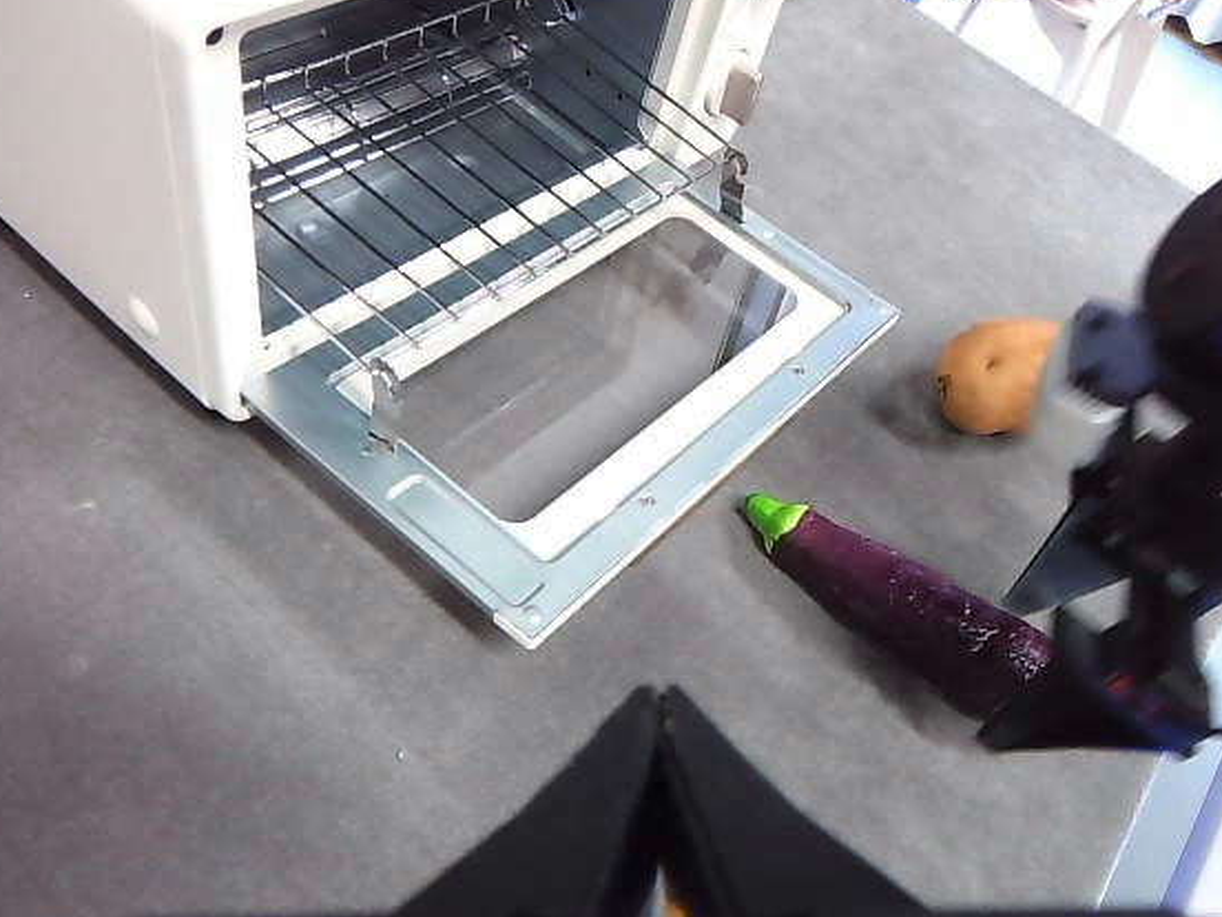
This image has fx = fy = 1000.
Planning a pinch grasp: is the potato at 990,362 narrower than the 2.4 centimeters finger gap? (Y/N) N
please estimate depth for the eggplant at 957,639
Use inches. about 17.2 inches
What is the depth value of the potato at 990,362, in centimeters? about 52.9 centimeters
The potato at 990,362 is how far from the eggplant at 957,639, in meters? about 0.170 meters
